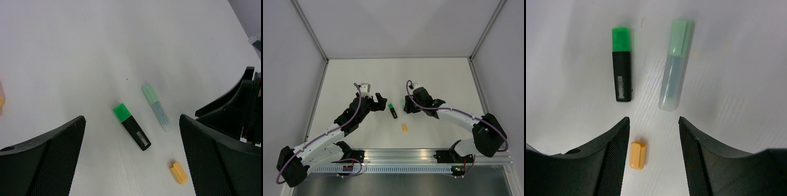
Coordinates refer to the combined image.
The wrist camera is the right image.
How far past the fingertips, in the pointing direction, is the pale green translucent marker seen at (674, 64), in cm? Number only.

8.2

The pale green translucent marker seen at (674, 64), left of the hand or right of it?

right

